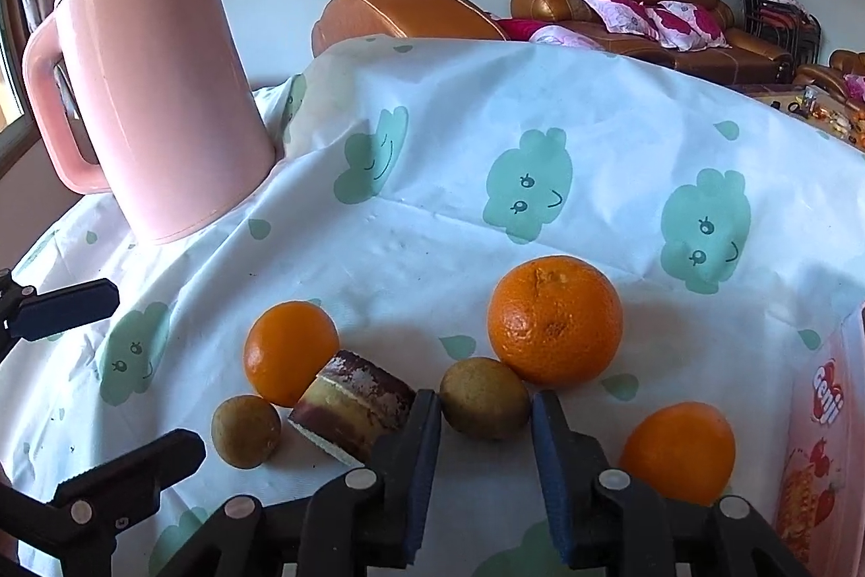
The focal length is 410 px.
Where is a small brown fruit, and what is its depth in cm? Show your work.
Location: (486, 401)
Endpoints: (485, 358), (485, 439)
Span in the image = 439 - 358 = 81 px
Real span ≈ 2.5 cm
Depth = focal length * real span / span in the image = 410 * 2.5 / 81 = 12.7 cm
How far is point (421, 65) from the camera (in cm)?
22.3
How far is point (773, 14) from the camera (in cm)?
218.9
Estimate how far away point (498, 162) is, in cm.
21.0
